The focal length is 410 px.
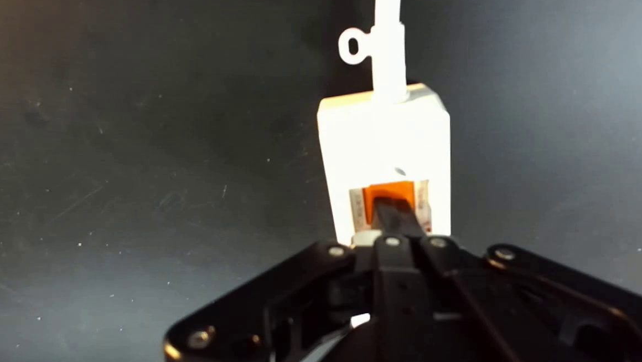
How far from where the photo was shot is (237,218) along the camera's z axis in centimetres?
22.3

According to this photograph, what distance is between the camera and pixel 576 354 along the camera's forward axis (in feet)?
0.244

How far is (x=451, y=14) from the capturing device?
0.172m

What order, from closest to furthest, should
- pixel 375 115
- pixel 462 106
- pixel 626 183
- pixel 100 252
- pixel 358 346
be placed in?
pixel 358 346, pixel 375 115, pixel 462 106, pixel 626 183, pixel 100 252

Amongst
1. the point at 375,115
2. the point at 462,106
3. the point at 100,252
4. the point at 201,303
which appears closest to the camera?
the point at 375,115

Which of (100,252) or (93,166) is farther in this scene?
(100,252)

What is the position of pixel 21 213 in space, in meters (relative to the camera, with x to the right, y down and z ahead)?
(-0.163, 0.018, 0.221)

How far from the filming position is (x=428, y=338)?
7.8 cm

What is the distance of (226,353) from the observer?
3.33 inches

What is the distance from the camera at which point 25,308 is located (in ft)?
0.839

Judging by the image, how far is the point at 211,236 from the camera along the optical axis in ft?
0.751

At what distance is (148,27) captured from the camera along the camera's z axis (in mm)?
175

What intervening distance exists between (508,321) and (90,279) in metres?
0.240

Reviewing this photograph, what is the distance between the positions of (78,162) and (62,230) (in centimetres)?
4.8

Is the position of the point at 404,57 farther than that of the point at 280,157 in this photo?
No

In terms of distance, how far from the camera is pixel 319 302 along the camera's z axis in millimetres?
121

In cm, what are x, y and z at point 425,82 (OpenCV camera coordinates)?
(4.8, -4.5, 18.6)

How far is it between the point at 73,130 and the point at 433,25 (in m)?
0.175

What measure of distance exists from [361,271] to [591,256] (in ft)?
0.608

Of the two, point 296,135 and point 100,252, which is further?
point 100,252

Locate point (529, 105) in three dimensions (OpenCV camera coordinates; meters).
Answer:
(0.098, -0.035, 0.191)

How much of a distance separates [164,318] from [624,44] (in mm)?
288

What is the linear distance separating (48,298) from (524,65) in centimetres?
29.6
